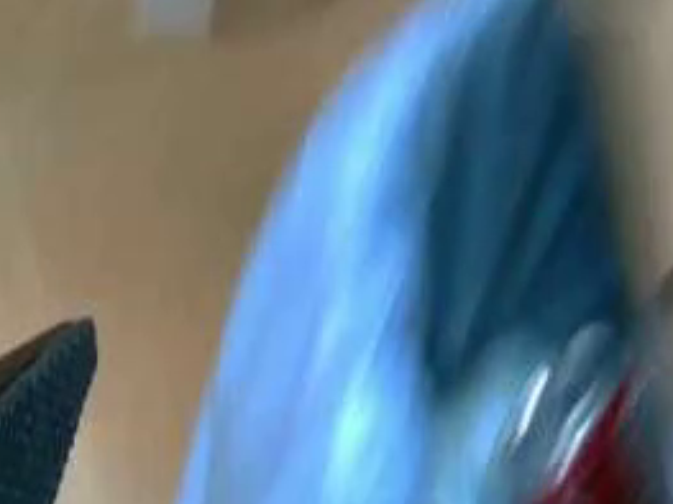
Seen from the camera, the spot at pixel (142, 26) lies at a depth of 20.4 in.
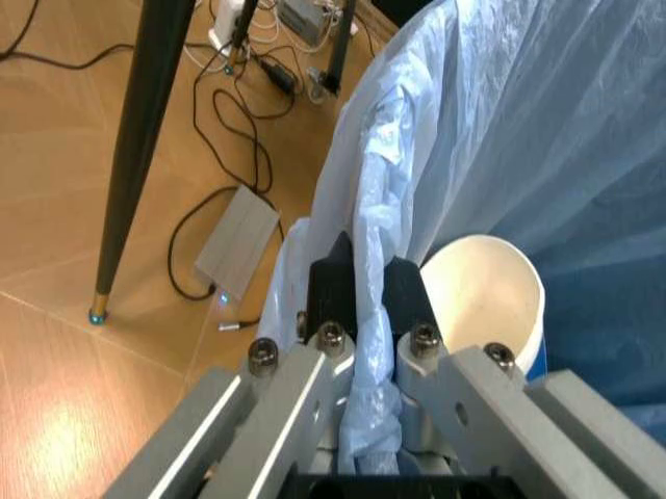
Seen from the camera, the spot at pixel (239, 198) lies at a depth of 37.6 in.
